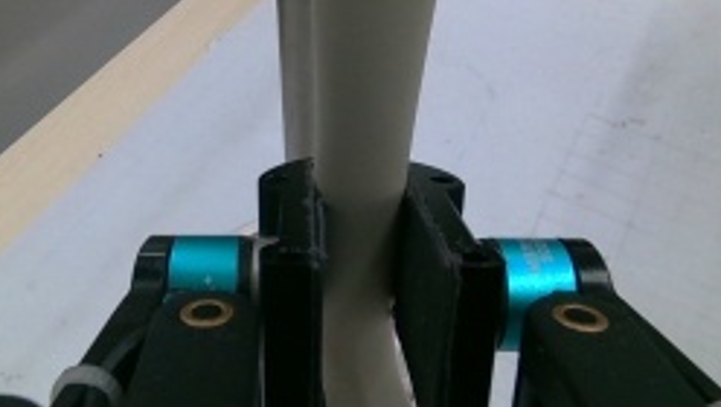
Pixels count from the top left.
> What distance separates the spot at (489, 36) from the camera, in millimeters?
~491 millimeters
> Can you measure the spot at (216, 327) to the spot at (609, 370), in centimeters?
~4.0 centimeters
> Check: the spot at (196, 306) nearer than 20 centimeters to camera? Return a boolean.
true
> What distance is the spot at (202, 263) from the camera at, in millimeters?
~81 millimeters
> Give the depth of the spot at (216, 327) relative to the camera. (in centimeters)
~6.7 centimeters
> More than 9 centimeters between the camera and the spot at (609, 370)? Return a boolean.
false
